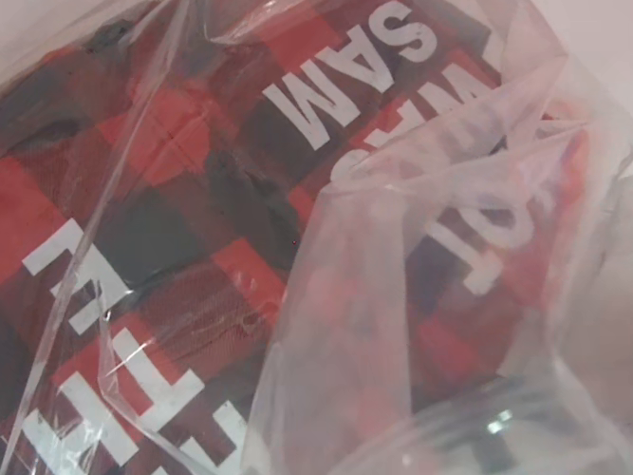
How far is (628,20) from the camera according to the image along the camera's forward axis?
0.46 meters

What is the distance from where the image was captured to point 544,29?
1.418 feet

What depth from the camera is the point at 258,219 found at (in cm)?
29.1

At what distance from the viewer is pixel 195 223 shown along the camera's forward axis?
0.29m

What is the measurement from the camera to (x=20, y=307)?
27.5 centimetres

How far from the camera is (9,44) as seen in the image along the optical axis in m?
0.34

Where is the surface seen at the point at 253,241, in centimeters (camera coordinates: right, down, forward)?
(-2.9, 0.1, 28.5)

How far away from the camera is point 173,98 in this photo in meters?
0.32

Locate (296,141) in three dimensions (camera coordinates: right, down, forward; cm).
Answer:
(-1.1, -4.5, 31.1)

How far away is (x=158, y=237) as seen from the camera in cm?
28.5

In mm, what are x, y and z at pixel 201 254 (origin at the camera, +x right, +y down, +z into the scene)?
(-52, 7, 282)

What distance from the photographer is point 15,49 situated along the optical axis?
13.29 inches
